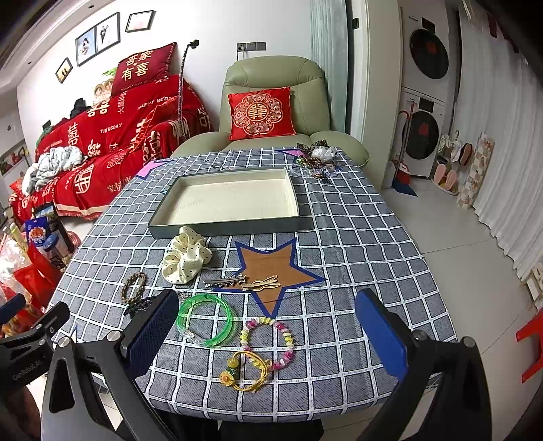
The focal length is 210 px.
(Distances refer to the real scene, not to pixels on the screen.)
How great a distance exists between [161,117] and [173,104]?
14.5cm

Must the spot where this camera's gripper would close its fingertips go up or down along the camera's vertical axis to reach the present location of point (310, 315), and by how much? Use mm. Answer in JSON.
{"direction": "down", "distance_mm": 74}

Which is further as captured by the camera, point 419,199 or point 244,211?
point 419,199

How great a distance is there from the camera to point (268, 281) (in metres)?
0.302

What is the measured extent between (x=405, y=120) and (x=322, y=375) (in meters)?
1.772

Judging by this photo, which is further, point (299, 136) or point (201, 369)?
point (299, 136)

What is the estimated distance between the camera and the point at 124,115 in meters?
1.342

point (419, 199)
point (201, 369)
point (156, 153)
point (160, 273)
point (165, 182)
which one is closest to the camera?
point (201, 369)

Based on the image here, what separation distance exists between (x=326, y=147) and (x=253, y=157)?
0.788ft

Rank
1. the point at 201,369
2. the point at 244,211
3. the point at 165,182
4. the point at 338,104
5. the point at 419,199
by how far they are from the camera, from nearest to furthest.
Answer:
the point at 201,369
the point at 244,211
the point at 165,182
the point at 338,104
the point at 419,199

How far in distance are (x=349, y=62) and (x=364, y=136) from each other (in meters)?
0.569

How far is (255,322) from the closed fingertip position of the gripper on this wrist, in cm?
14.3

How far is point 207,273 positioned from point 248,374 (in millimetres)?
167

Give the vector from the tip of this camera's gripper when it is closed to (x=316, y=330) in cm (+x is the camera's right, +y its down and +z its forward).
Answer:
(6.4, 9.0, 11.2)

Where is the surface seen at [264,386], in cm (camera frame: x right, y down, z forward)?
(-0.2, 17.6, 19.0)

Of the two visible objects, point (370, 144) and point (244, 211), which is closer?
point (244, 211)

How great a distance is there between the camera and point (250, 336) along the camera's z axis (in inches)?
9.42

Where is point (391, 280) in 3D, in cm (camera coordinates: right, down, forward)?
(20.0, 7.7, 28.4)

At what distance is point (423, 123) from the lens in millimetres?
1286

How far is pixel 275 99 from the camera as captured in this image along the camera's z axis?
1.128 meters

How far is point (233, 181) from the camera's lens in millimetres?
526

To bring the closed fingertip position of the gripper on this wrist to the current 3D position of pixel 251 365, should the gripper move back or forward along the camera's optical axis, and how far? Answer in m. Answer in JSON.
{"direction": "forward", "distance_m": 0.082}

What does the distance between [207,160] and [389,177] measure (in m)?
1.497

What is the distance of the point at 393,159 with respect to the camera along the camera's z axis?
143.6 centimetres

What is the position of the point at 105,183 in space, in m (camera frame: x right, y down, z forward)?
(-1.139, -0.343, 1.125)

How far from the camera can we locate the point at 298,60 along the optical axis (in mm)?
1132

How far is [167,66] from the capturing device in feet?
4.026
